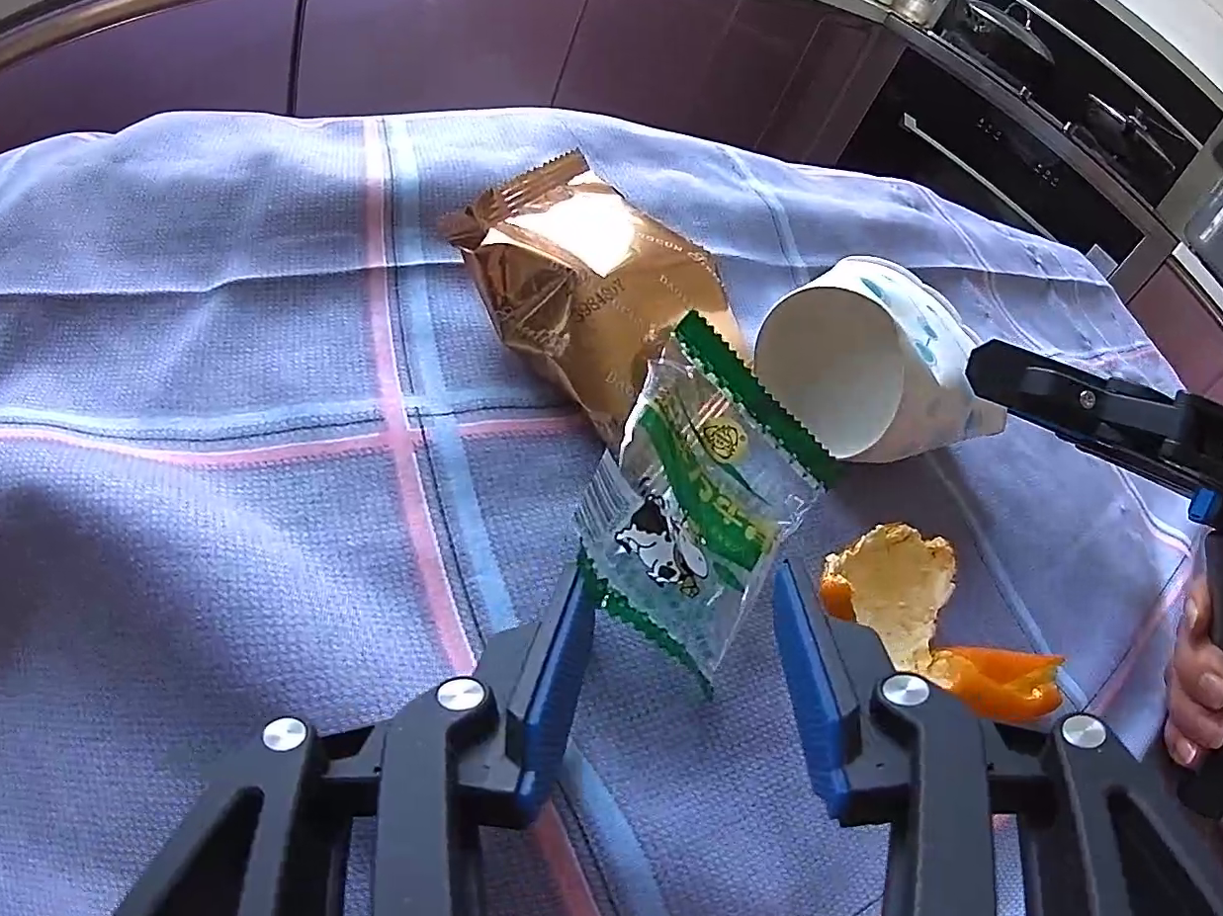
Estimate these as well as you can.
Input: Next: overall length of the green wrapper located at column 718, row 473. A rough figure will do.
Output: 2 in.
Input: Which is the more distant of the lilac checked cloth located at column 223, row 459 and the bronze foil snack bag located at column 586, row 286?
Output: The bronze foil snack bag.
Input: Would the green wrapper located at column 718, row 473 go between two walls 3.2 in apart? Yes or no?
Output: Yes.
